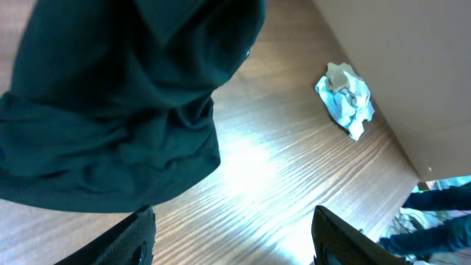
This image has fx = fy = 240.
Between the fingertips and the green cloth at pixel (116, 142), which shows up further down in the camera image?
The fingertips
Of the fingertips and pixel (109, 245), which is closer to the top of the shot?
The fingertips
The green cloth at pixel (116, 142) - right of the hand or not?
No
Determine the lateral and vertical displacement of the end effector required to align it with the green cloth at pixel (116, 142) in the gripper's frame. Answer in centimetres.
Left by 17.1 cm / down by 9.0 cm
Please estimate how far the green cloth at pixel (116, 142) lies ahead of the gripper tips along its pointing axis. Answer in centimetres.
22.9 cm
